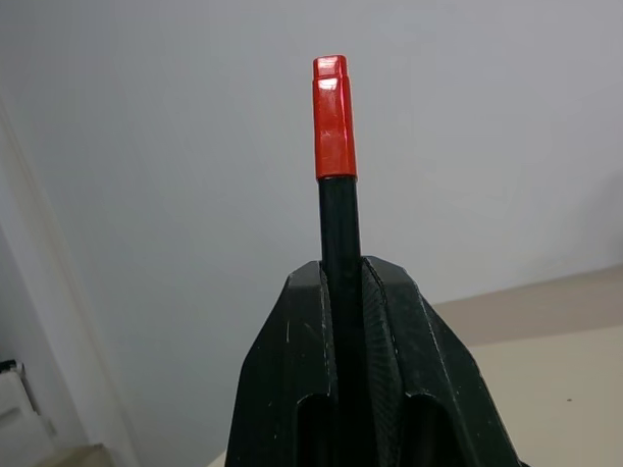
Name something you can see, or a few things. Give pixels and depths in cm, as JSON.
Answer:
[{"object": "slim marker", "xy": [333, 113], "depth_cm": 10.7}]

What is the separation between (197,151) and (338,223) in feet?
2.520

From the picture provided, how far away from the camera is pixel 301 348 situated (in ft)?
0.214

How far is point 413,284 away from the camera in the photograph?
0.078 metres

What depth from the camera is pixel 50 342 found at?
1.007m

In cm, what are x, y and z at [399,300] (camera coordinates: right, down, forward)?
(1.6, 1.2, 7.3)

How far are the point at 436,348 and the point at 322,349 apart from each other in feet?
0.061

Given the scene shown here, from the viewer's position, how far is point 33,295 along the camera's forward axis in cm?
99.0

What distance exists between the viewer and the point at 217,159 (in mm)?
796

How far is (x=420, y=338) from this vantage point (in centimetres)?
6.6

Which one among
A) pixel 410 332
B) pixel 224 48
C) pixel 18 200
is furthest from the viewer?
pixel 18 200

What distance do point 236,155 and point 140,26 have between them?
0.336m

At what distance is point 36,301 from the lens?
0.990 m

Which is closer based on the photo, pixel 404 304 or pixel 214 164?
pixel 404 304

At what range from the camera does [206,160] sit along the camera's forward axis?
0.804 m

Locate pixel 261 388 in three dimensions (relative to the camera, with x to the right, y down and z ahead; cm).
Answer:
(-0.8, 2.4, 6.2)
